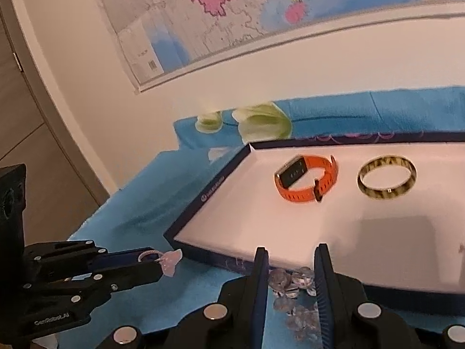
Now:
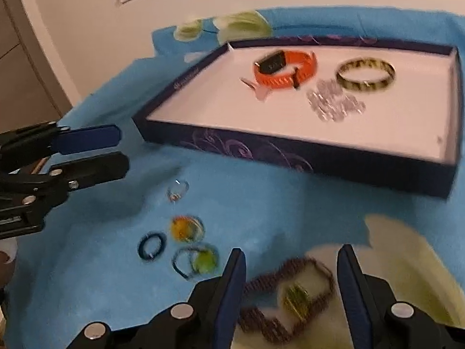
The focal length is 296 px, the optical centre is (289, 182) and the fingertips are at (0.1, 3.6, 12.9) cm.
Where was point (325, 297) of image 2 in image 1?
out of view
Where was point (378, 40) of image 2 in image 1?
[396, 133]
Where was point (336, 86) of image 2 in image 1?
[358, 194]
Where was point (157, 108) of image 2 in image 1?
[186, 225]
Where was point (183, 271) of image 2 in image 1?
out of view
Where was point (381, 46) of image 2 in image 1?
[399, 141]
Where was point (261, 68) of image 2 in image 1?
[283, 180]
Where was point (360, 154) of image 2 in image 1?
[384, 290]
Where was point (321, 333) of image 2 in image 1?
out of view
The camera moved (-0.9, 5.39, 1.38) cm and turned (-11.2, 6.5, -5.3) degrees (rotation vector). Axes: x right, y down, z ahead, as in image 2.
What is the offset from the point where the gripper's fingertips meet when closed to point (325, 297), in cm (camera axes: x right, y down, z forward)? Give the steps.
In image 1: out of view, so can't triangulate
Depth by eye ≈ 14.5 cm
Right of the camera ≈ 1.9 cm
Down from the camera ≈ 5.9 cm
Offset = (right, down, depth) − fingertips = (1.9, 5.9, 14.5) − (0.1, 3.6, 12.9) = (1.8, 2.3, 1.6) cm
If I closed now, would that point be between the fingertips? no
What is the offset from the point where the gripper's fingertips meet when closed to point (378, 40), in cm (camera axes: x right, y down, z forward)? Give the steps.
In image 1: (396, 133)
Lens distortion: too large to triangulate
Depth by eye ≈ 28.6 cm
Right of the camera ≈ 9.8 cm
Down from the camera ≈ -15.6 cm
Offset = (right, down, depth) − fingertips = (9.8, -15.6, 28.6) − (0.1, 3.6, 12.9) = (9.7, -19.2, 15.7) cm
If I closed now, would that point be between the fingertips? no
